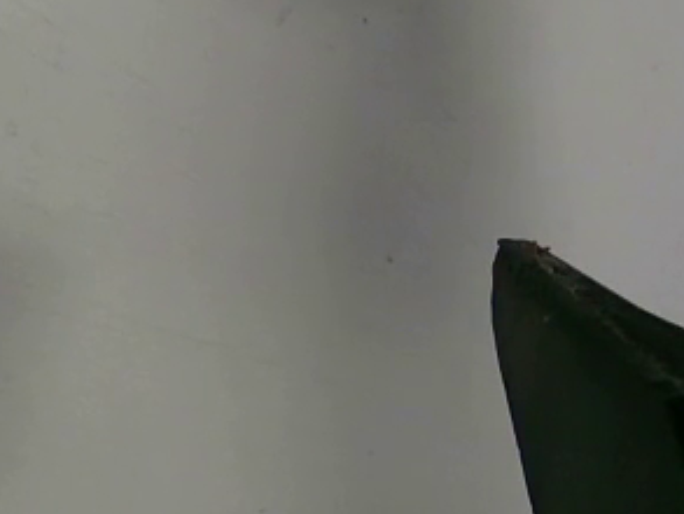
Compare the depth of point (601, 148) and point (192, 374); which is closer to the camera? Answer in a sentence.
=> Of point (601, 148) and point (192, 374), nearest the camera position is point (192, 374).
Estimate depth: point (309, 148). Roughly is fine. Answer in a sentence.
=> The camera sees point (309, 148) at a depth of 32 cm.
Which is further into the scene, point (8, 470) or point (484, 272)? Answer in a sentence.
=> Of the two, point (8, 470) and point (484, 272), the farther is point (484, 272).
